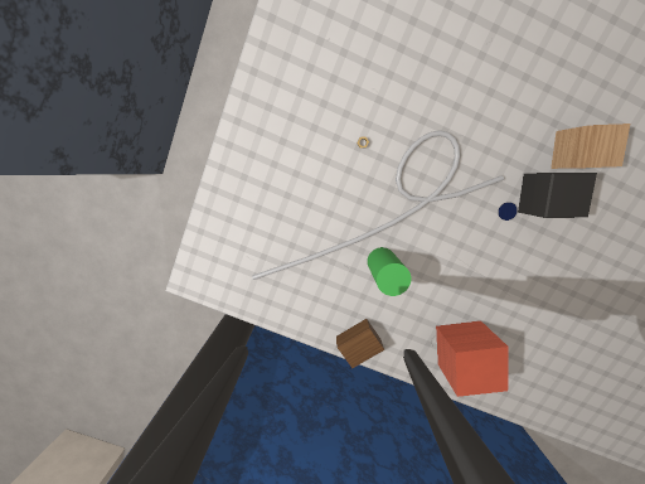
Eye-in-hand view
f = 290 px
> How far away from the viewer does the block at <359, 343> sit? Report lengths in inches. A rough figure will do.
12 in
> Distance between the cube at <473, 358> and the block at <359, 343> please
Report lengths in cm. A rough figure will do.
11 cm
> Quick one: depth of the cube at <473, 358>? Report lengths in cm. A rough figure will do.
27 cm
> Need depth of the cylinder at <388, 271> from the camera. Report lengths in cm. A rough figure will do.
25 cm
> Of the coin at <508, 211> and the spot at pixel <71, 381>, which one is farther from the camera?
the spot at pixel <71, 381>
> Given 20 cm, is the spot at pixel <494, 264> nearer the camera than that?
no
